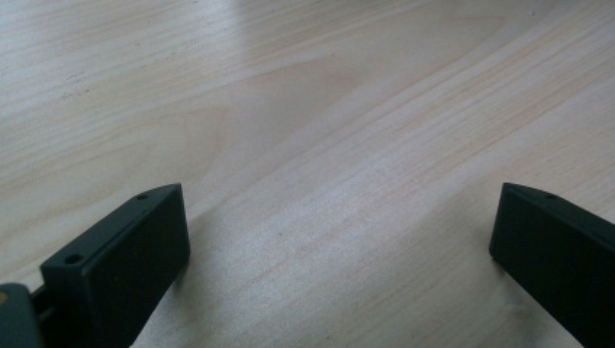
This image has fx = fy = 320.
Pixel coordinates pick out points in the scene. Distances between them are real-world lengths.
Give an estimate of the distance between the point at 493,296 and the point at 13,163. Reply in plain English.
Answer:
~19cm
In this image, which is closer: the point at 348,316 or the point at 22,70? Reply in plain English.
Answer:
The point at 348,316 is nearer the lens.
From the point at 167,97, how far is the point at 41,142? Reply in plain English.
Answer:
Estimated: 5cm.
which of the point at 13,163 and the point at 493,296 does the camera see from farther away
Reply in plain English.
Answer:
The farther one is the point at 13,163.
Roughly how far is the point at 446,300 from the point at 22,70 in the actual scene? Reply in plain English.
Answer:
21cm
